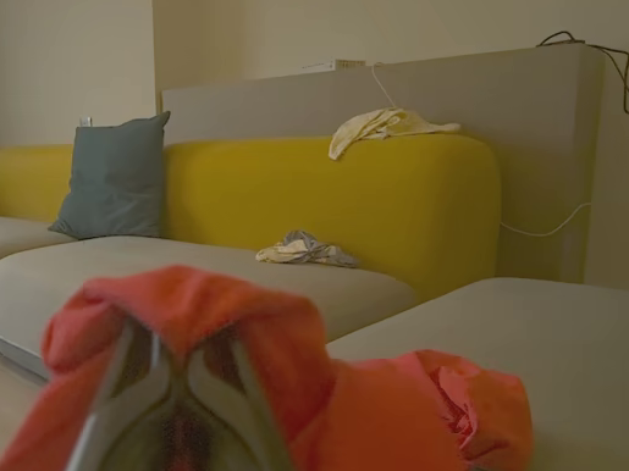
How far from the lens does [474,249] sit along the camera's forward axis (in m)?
1.516

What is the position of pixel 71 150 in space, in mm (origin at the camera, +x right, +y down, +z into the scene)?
(-934, -329, 2192)

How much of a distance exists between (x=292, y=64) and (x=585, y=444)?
1.920 meters

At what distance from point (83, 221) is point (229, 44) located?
1.029 meters

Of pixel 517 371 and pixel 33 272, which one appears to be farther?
pixel 33 272

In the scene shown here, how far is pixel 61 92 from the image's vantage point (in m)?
2.718

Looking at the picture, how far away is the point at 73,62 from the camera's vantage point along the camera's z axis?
263.9 centimetres

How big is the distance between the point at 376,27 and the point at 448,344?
4.858ft

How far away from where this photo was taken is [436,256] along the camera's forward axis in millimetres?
1447

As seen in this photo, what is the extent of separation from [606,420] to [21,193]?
2336 mm

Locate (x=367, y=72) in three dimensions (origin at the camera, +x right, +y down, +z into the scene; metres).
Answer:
(0.143, -0.470, 1.788)

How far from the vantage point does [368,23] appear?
6.982 feet

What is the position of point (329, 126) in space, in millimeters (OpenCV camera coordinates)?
(38, -333, 1873)

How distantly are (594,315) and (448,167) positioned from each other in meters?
0.480

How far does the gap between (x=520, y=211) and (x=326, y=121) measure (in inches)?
24.31

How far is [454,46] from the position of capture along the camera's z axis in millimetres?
1960

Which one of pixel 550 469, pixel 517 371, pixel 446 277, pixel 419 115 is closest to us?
pixel 550 469

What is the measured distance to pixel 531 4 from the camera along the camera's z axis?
182.1 cm

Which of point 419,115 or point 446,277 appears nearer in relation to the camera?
point 446,277

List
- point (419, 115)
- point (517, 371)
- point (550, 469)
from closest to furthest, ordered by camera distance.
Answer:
point (550, 469) → point (517, 371) → point (419, 115)

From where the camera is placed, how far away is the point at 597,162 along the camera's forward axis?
5.677ft

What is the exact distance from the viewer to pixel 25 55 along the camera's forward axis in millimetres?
2848
